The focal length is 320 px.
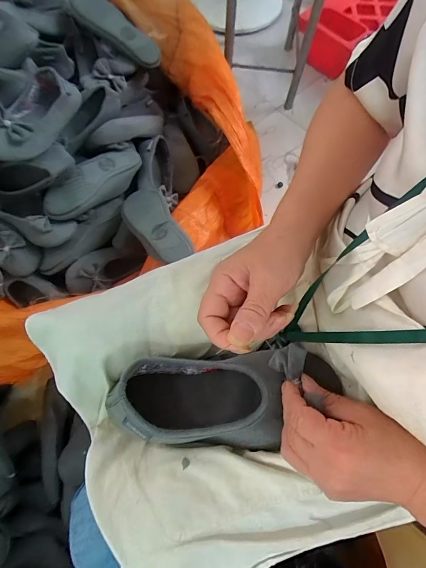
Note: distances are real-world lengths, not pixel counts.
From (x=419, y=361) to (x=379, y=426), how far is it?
0.261 ft

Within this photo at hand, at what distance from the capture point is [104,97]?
0.72m

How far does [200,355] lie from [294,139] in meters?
0.95

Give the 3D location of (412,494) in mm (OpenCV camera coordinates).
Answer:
(150, 159, 242)

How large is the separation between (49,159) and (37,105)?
5.89 inches

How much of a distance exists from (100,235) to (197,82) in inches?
18.15

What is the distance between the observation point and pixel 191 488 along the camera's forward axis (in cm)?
30.0

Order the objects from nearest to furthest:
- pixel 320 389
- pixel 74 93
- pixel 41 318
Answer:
pixel 320 389 < pixel 41 318 < pixel 74 93

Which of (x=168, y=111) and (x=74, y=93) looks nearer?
(x=74, y=93)

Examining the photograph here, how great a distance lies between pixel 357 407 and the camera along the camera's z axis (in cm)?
27.3

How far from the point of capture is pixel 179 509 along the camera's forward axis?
11.51 inches

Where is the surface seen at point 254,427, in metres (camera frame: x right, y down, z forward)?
(0.040, 0.138, 0.309)

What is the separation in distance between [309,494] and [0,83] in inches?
33.13

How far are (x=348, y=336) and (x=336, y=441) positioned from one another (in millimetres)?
80

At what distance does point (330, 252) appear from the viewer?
33.9 centimetres

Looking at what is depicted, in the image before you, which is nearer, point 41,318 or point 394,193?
point 394,193

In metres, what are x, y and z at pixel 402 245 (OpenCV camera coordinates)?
(0.121, -0.024, 0.204)

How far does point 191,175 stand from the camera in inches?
34.53

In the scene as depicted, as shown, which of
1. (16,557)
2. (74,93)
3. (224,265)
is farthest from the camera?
(74,93)

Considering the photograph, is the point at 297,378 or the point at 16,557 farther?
the point at 16,557

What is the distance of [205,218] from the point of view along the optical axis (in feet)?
2.49

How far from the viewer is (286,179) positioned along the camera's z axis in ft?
3.31

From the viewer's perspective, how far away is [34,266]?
0.72 meters
